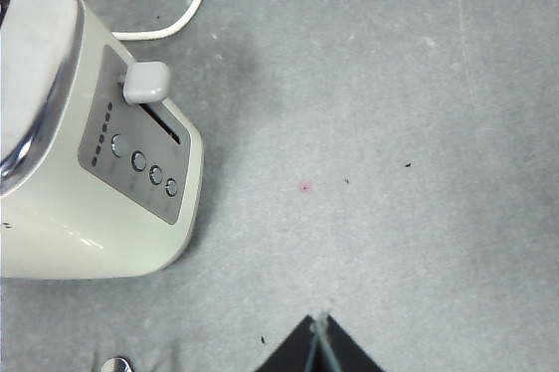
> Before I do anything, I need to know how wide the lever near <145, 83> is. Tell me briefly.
Close to 29mm.
